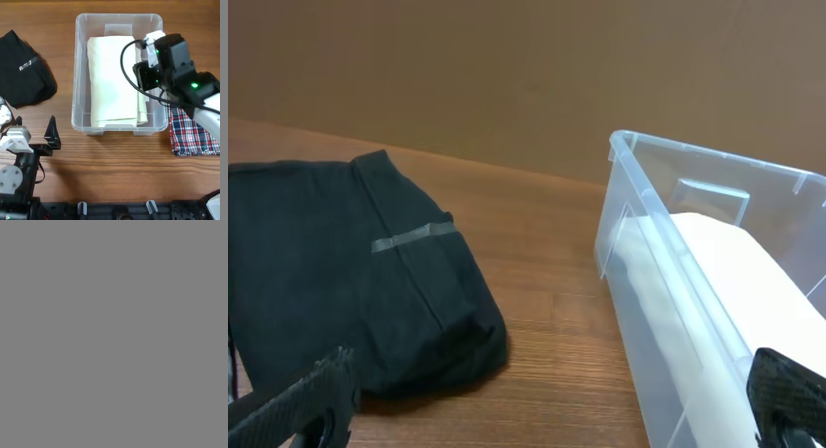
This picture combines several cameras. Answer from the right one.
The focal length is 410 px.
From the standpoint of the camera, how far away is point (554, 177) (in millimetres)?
621

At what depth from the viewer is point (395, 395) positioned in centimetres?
25.4

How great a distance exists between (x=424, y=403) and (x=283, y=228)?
0.572ft

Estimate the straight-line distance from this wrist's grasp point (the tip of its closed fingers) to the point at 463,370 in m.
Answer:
0.199

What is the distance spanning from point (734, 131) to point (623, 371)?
44.2 cm

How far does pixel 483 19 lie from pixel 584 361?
0.427m

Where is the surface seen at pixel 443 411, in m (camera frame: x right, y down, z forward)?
(-0.053, 0.122, 0.266)

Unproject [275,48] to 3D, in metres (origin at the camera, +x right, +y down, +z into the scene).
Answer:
(-0.319, -0.222, 0.534)

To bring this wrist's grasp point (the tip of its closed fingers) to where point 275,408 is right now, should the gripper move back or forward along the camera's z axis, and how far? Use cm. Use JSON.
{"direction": "back", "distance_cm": 2.4}

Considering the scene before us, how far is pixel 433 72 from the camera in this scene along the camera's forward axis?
54.9cm

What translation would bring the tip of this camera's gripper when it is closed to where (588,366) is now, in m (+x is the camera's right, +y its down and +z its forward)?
(0.043, 0.080, 0.224)

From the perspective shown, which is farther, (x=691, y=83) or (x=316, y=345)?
(x=691, y=83)

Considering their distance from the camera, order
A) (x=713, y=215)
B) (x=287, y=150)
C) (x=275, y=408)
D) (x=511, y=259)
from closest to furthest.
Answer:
(x=275, y=408) → (x=511, y=259) → (x=713, y=215) → (x=287, y=150)

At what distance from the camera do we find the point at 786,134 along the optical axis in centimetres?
59.3

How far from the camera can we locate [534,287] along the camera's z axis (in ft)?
1.280

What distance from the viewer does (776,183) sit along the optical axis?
450mm

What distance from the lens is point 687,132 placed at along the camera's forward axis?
1.939 feet

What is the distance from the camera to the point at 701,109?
1.881ft

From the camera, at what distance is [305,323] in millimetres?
264

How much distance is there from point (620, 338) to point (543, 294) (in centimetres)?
8.2

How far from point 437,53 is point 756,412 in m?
0.545

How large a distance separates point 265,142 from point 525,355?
1.457 ft

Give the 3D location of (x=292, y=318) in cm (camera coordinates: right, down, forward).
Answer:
(-14.8, 6.0, 26.6)

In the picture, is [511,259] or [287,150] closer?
[511,259]

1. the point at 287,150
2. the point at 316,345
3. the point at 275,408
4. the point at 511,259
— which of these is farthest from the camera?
the point at 287,150

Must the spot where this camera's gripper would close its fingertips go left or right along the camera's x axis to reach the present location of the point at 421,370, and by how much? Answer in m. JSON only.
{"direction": "left", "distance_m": 0.071}

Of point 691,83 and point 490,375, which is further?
point 691,83
